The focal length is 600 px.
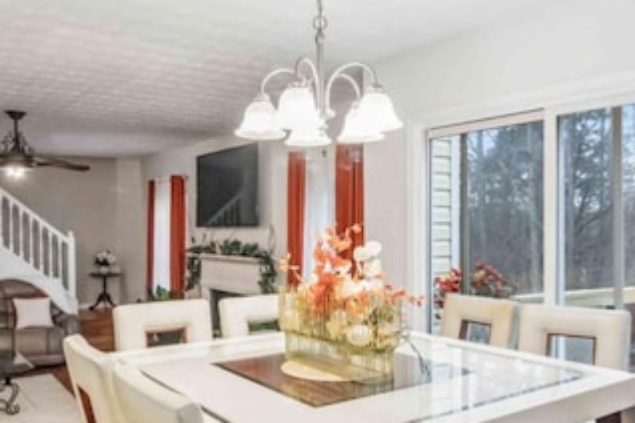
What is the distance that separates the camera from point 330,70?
4.08m

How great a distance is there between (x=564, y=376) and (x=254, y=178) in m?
4.31

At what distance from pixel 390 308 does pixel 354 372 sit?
0.25 meters

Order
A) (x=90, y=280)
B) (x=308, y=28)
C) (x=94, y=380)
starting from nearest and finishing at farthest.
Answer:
(x=94, y=380)
(x=308, y=28)
(x=90, y=280)

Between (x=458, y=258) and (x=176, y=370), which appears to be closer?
(x=176, y=370)

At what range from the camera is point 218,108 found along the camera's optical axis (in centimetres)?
523

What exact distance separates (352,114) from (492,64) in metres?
1.41

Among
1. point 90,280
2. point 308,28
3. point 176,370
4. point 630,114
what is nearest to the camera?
point 176,370

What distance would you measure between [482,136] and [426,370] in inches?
70.1

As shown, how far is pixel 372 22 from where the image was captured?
10.3ft

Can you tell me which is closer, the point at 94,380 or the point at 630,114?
the point at 94,380

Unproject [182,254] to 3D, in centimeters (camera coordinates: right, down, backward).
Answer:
(-164, 54, -733)

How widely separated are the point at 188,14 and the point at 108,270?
734cm

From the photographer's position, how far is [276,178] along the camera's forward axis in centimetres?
564

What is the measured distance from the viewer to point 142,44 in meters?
3.48

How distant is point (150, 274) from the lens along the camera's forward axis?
8593 millimetres

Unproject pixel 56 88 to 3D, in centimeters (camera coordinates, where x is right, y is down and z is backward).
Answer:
(-193, -90, -451)

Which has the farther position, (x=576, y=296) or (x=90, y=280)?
(x=90, y=280)

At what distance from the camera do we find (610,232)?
2.76 m

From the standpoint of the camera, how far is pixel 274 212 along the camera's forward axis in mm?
5645

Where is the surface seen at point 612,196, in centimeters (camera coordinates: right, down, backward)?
(134, -6, -276)

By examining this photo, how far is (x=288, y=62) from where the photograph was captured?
12.6 ft

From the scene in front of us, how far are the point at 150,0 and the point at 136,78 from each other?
1487mm
